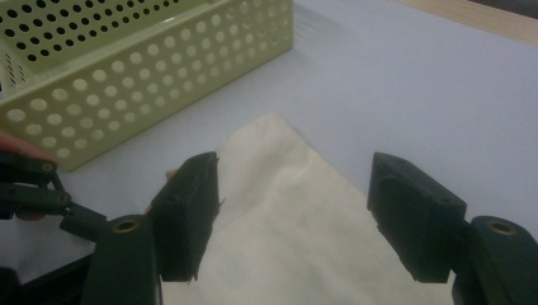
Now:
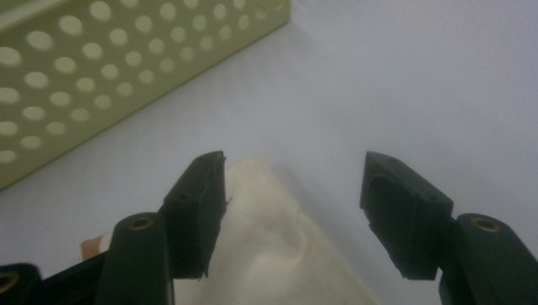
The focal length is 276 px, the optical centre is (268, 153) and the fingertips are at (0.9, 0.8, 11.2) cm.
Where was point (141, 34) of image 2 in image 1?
[173, 64]
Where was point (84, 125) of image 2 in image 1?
[133, 124]
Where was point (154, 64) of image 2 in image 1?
[180, 84]
